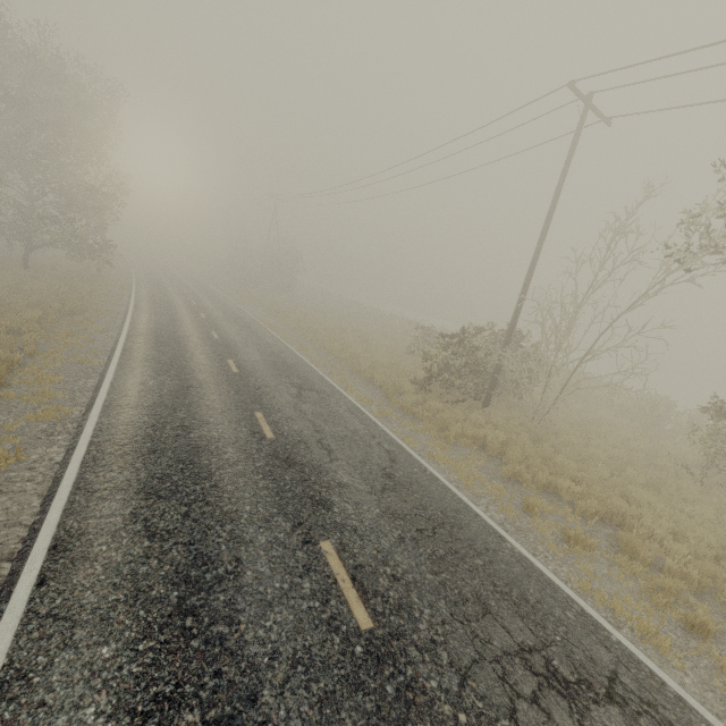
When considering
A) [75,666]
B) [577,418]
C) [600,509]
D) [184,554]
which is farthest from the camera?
[577,418]

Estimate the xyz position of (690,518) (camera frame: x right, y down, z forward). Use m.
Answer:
(8.90, 4.24, 9.87)

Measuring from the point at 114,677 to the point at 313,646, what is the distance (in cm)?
194

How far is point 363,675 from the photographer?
154 inches

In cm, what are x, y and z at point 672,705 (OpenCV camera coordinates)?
(374, 414, 439)

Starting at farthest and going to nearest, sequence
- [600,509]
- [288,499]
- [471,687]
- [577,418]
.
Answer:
[577,418], [600,509], [288,499], [471,687]

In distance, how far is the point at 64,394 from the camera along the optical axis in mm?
9273

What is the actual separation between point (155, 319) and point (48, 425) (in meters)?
12.0

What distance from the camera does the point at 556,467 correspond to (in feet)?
35.8

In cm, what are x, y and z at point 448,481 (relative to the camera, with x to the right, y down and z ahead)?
(205, 283, 868)

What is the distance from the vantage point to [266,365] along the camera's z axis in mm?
14352

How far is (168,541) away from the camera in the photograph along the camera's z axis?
5152 millimetres

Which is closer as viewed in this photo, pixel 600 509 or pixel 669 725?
pixel 669 725

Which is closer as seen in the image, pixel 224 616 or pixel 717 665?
pixel 224 616

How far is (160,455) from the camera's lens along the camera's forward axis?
714cm

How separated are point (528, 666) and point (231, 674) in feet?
11.3

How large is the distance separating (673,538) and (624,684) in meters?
6.16

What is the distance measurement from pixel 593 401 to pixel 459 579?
19.0 m

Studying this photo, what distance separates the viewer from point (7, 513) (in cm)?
533

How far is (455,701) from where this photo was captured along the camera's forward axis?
12.6ft

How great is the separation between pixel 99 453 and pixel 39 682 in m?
4.25

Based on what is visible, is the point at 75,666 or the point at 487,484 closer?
the point at 75,666
